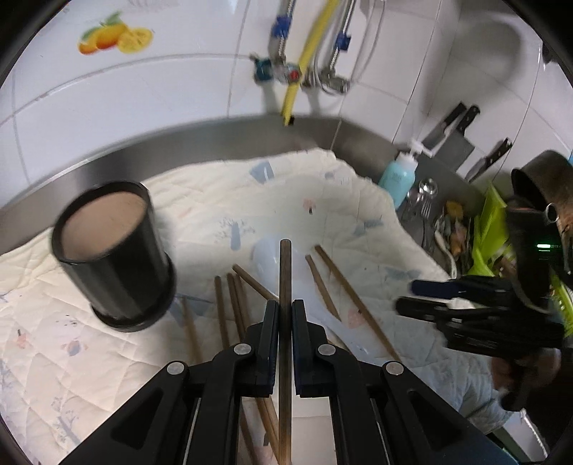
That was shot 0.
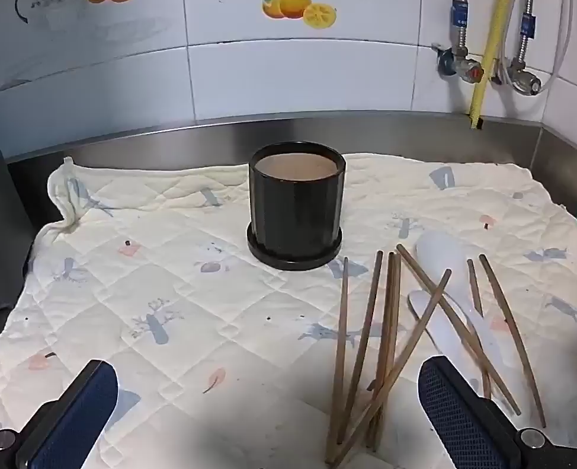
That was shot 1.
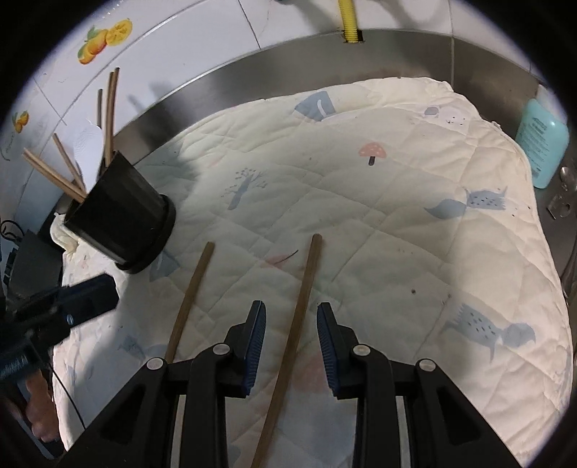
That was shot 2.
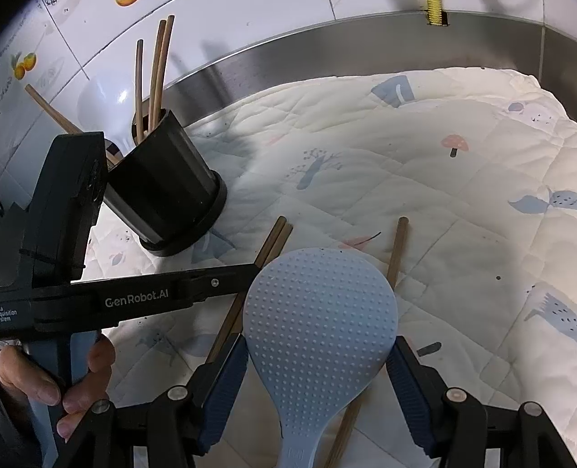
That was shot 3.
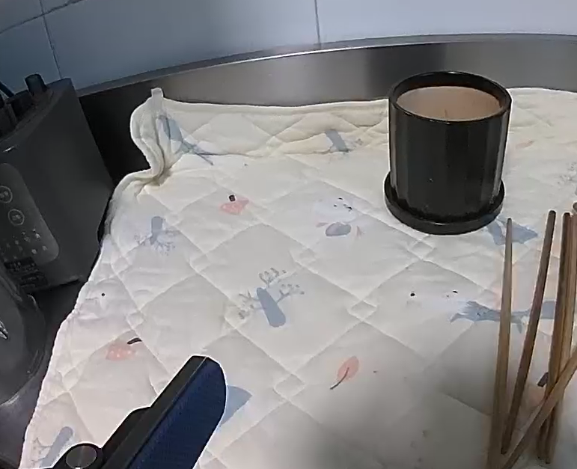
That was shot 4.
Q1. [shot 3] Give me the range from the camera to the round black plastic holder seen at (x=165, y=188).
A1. 21.9 centimetres

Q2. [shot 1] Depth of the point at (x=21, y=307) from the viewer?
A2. 33.9 centimetres

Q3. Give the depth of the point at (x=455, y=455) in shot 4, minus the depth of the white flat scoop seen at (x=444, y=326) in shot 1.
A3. -8.4 centimetres

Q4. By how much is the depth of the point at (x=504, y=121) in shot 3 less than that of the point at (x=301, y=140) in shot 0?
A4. 23.2 centimetres

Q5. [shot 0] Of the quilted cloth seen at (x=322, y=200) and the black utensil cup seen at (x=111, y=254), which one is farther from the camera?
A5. the quilted cloth

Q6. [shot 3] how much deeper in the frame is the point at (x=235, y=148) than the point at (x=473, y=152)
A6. 13.0 centimetres

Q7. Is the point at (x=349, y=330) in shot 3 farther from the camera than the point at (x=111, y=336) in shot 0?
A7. no

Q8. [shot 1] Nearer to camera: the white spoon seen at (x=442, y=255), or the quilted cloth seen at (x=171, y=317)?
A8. the quilted cloth

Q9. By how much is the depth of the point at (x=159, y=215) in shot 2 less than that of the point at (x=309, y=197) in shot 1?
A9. 13.8 centimetres

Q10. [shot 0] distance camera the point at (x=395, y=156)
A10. 42.3 centimetres

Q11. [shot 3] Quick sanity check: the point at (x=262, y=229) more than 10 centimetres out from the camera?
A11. yes

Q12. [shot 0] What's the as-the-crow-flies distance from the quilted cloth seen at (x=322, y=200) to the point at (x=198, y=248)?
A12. 22.5 centimetres

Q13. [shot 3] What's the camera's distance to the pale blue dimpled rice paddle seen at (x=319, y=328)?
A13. 10.7 centimetres

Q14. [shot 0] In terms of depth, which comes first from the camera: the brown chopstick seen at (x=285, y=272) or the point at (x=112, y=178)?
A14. the brown chopstick seen at (x=285, y=272)

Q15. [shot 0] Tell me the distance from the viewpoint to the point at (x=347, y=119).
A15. 47.6 centimetres

